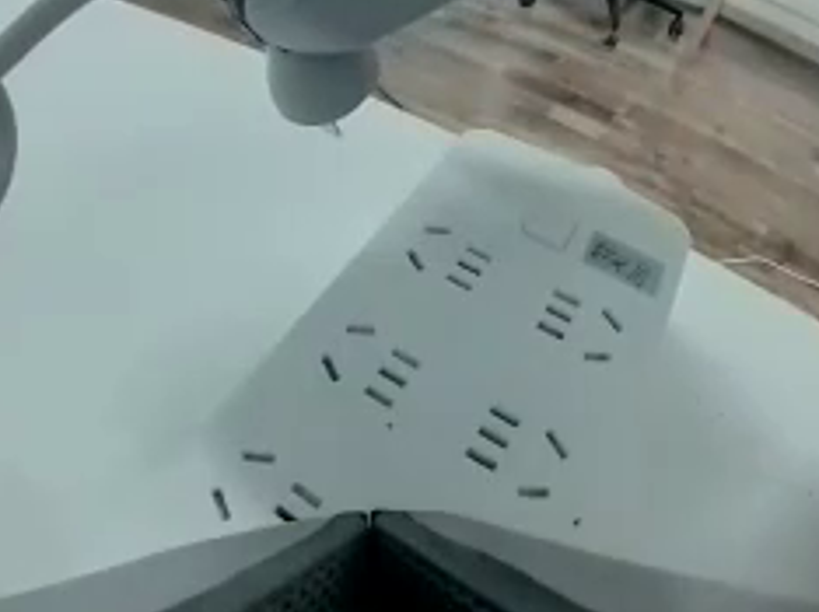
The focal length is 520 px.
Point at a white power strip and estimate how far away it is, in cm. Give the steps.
Pixel: (467, 361)
Edge pixels: (300, 316), (654, 399)
Apparent span = sqrt((654 - 300)^2 + (399 - 316)^2) = 364 px
True span: about 9.6 cm
Distance from the camera = focal length * true span / apparent span = 520 * 9.6 / 364 = 13.7 cm
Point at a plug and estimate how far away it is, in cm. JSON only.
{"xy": [309, 82], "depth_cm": 10.1}
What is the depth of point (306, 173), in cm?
22.8
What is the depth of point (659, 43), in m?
1.899
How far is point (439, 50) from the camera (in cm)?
181.8
